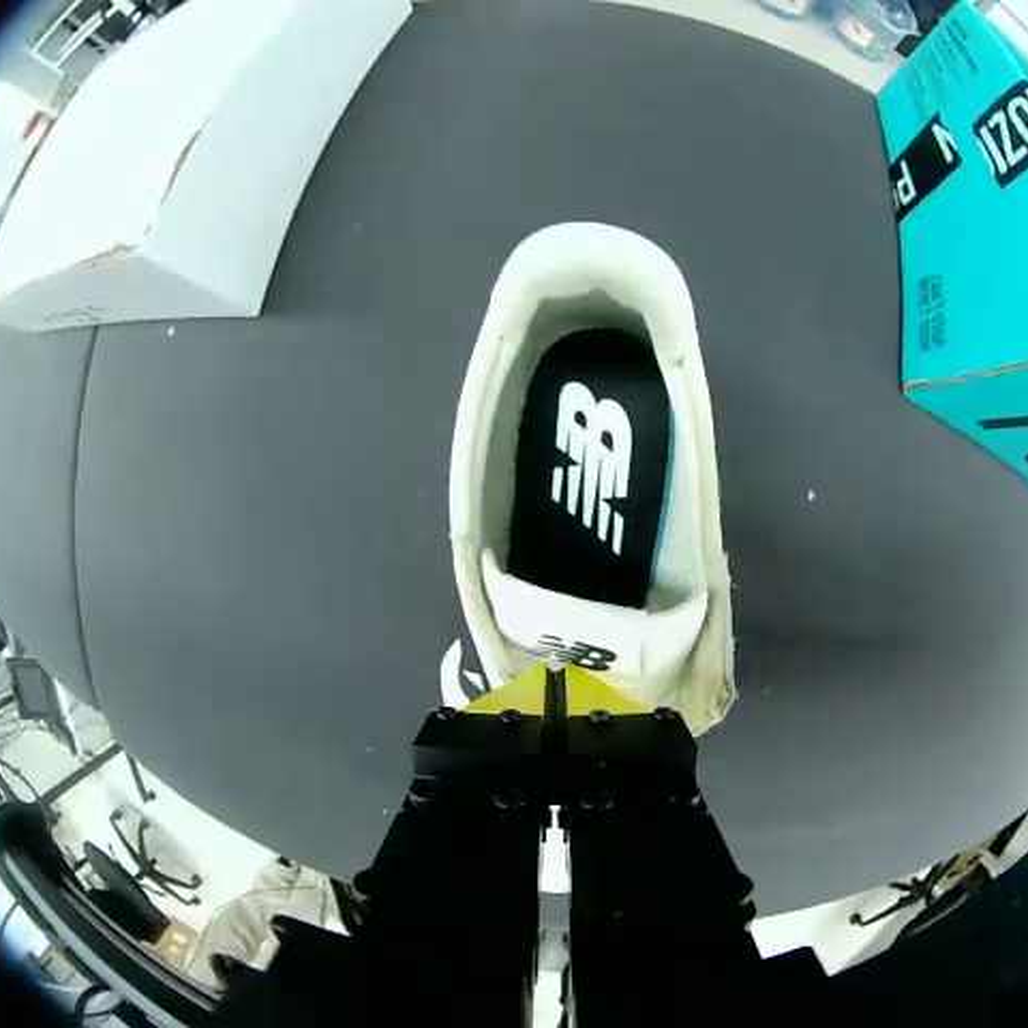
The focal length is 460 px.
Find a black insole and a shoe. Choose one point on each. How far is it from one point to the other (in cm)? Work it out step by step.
Black insole: at (594, 429), depth ≈ 16.1 cm
Shoe: at (585, 508), depth ≈ 17.0 cm
Offset across the image ≈ 2.9 cm
Depth offset = 17.0 - 16.1 = 0.9 cm
Total distance = √(offset across the image² + depth offset²) = √(2.9² + 0.9²) = 3.0 cm
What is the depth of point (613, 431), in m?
0.159
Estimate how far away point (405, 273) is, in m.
0.198
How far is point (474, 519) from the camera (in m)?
0.130
